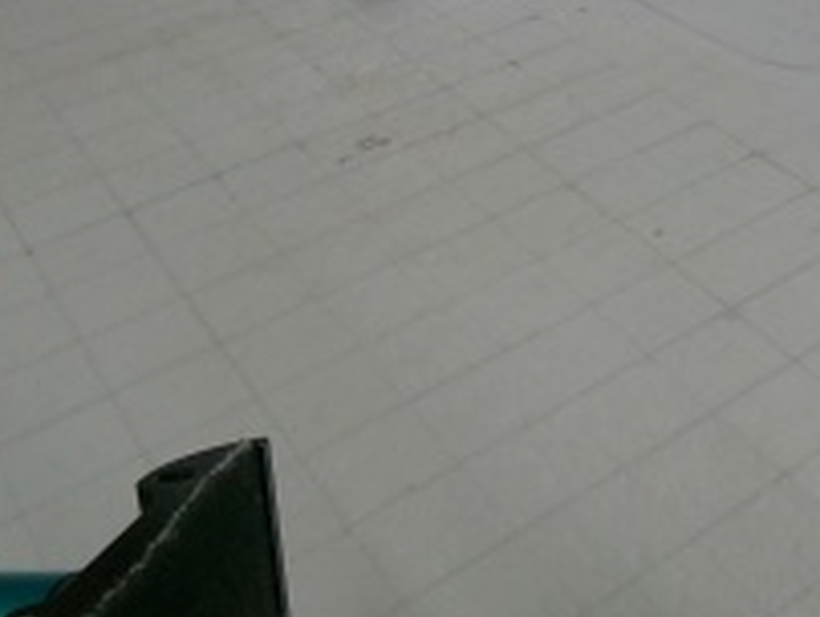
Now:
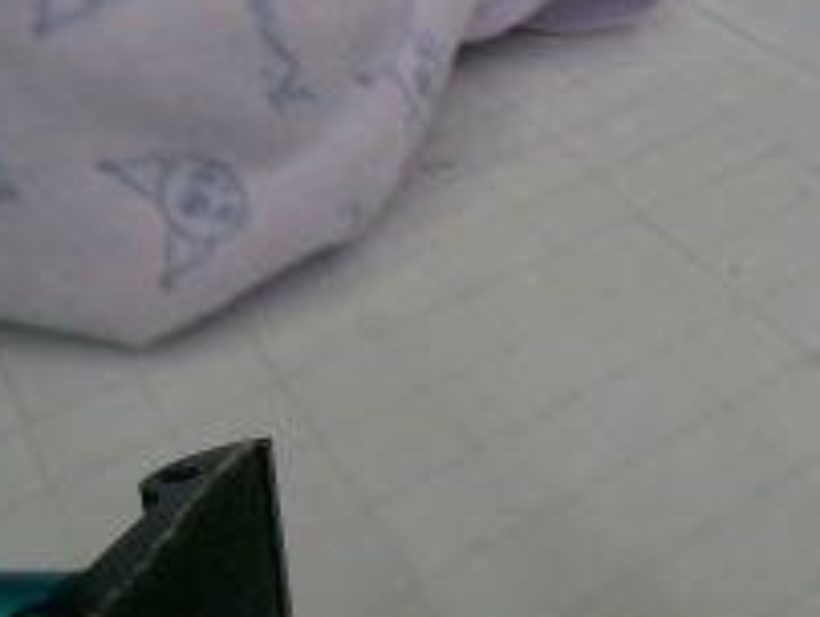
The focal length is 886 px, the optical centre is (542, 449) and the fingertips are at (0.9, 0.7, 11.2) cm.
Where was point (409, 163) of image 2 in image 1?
[342, 140]
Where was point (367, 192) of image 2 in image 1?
[302, 165]
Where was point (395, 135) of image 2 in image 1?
[325, 114]
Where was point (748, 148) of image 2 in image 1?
[673, 121]
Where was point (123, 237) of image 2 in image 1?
[61, 204]
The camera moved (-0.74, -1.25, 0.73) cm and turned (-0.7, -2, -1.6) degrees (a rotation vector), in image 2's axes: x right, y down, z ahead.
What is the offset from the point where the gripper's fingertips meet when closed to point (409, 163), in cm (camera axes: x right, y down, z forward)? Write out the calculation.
Match in image 1: (342, 140)
Lens distortion: small
Without the rotation = (342, 140) rotated by (0.7, 2, 1.6) degrees = (382, 125)
Parallax in y = 125 − 163 = -38 px
Pixels from centre = 125 − 449 = -324 px
Depth = (focal length × move down − pixels from centre × move ahead) ÷ parallax = (886 × (-1.25) − (-324) × 0.73) ÷ (-38) = (-1107.5 − (-236.52)) ÷ (-38) = -870.98 ÷ (-38) = 22.9 cm
Right of the camera = (x − centre x) × depth ÷ focal length = (409 − 542) × 22.9 ÷ 886 = -3.4 cm
Down from the camera = (y − centre y) × depth ÷ focal length = (163 − 449) × 22.9 ÷ 886 = -7.4 cm
From the fingertips = (right, down, depth) − fingertips = (-3.4, -7.4, 22.9) − (0.9, 0.7, 11.2) = (-4.3, -8.1, 11.7) cm
Between the fingers? no
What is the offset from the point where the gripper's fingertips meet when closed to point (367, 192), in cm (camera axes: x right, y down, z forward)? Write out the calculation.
Match in image 1: (302, 165)
Lens distortion: small
Without the rotation = (302, 165) rotated by (0.7, 2, 1.6) degrees = (342, 149)
Parallax in y = 149 − 192 = -43 px
Pixels from centre = 149 − 449 = -300 px
Depth = (focal length × move down − pixels from centre × move ahead) ÷ parallax = (886 × (-1.25) − (-300) × 0.73) ÷ (-43) = (-1107.5 − (-219)) ÷ (-43) = -888.5 ÷ (-43) = 20.7 cm
Right of the camera = (x − centre x) × depth ÷ focal length = (367 − 542) × 20.7 ÷ 886 = -4.1 cm
Down from the camera = (y − centre y) × depth ÷ focal length = (192 − 449) × 20.7 ÷ 886 = -6.0 cm
From the fingertips = (right, down, depth) − fingertips = (-4.1, -6.0, 20.7) − (0.9, 0.7, 11.2) = (-5.0, -6.7, 9.5) cm
Between the fingers? no
